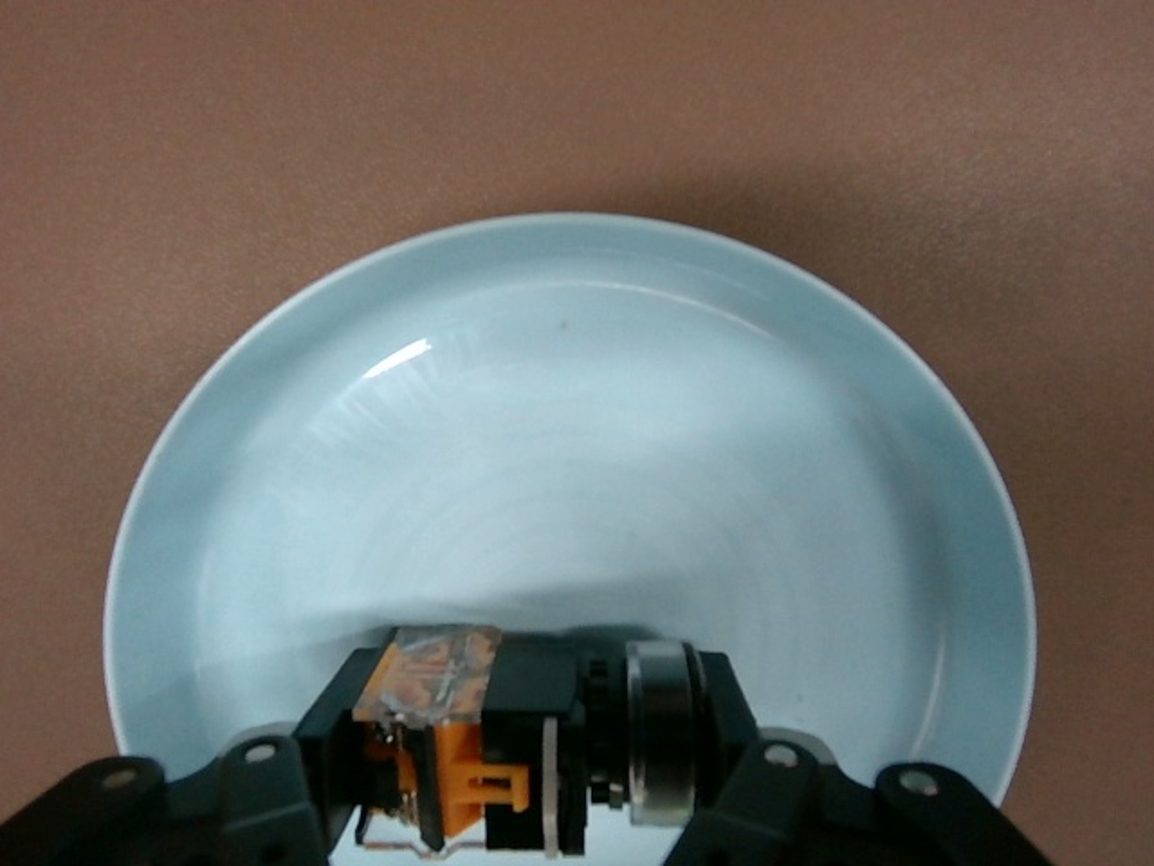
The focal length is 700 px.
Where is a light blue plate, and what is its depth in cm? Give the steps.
Position in the image: (567, 419)
Edges: (138, 486), (1012, 513)
Size in pixels = √((1012 - 138)² + (513 - 486)²) = 874 px
Physical size ≈ 16.4 cm
Distance = focal length × physical size / size in pixels = 700 × 16.4 / 874 = 13.1 cm
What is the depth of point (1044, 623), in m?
0.158
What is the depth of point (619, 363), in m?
0.139
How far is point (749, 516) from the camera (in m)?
0.147
